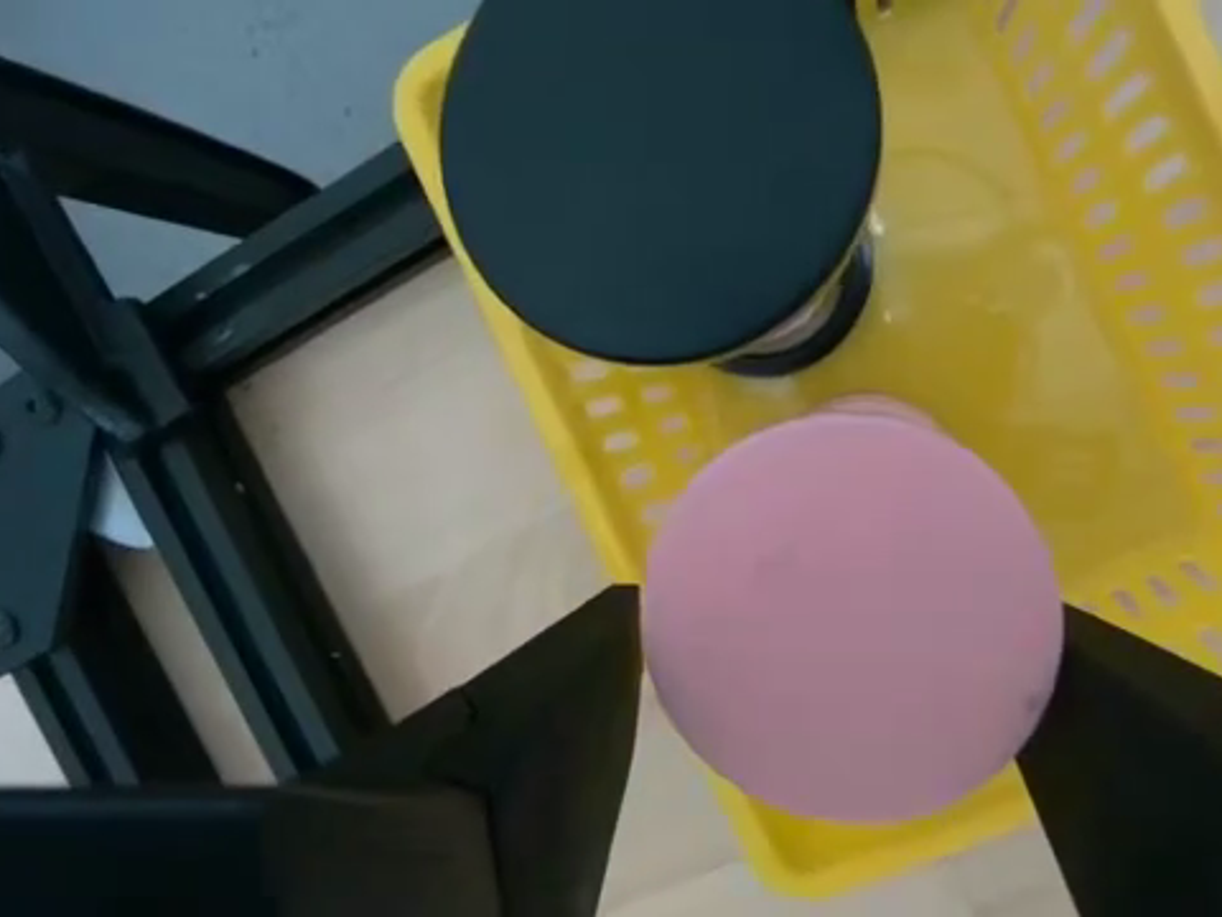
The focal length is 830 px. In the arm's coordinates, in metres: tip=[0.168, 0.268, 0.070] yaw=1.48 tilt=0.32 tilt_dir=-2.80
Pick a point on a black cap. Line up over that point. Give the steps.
Black cap: pixel (663, 123)
Spot straight below the gripper: (810, 610)
Gap right in the picture ≈ -0.012 m
Gap up in the picture ≈ 0.052 m
Picture right, in the arm's axes = (cos(yaw), sin(yaw)) = (cos(1.48), sin(1.48)) = (0.091, 0.996)
Picture up, in the arm's axes = (-sin(yaw), cos(yaw)) = (-0.996, 0.091)
Move = gap right × picture right + gap up × picture up = -0.012 × (0.091, 0.996) + 0.052 × (-0.996, 0.091) = (-0.053, -0.007) m
Goal = tip + move = (0.168, 0.268) + (-0.053, -0.007) = (0.115, 0.261) m
Length of the move = √((-0.053)² + (-0.007)²) = 0.053 m
Lined up to begin with (within 0.02 m)? 0.053 ≥ 0.02, so no
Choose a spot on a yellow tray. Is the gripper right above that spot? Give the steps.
Yellow tray: pixel (1103, 327)
Spot straight below the gripper: (810, 610)
Gap right in the picture ≈ 0.055 m
Gap up in the picture ≈ 0.043 m
Picture right, in the arm's axes = (cos(yaw), sin(yaw)) = (cos(1.48), sin(1.48)) = (0.091, 0.996)
Picture up, in the arm's axes = (-sin(yaw), cos(yaw)) = (-0.996, 0.091)
Move = gap right × picture right + gap up × picture up = 0.055 × (0.091, 0.996) + 0.043 × (-0.996, 0.091) = (-0.038, 0.059) m
Goal = tip + move = (0.168, 0.268) + (-0.038, 0.059) = (0.130, 0.327) m
Length of the move = √((-0.038)² + 0.059²) = 0.070 m
Lined up (within 0.02 m)? 0.070 ≥ 0.02, so no
